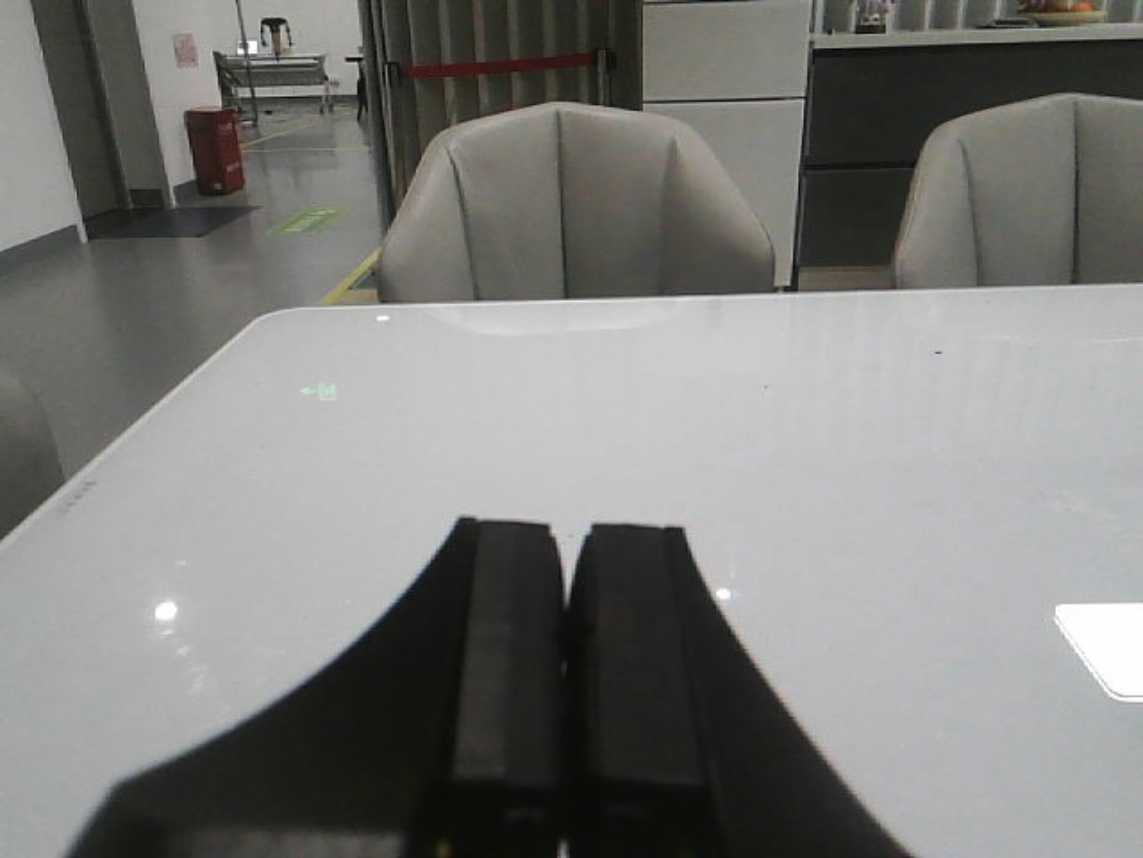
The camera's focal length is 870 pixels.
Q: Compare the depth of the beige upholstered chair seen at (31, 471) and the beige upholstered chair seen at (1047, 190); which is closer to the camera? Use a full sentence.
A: Of the beige upholstered chair seen at (31, 471) and the beige upholstered chair seen at (1047, 190), the camera is closer to the beige upholstered chair seen at (31, 471).
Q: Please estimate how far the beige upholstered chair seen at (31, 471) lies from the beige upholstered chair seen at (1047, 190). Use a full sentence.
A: distance from the beige upholstered chair seen at (31, 471) to the beige upholstered chair seen at (1047, 190) is roughly 108.7 centimeters
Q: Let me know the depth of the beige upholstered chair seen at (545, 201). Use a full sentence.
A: The image puts the beige upholstered chair seen at (545, 201) at a depth of 115.6 centimeters.
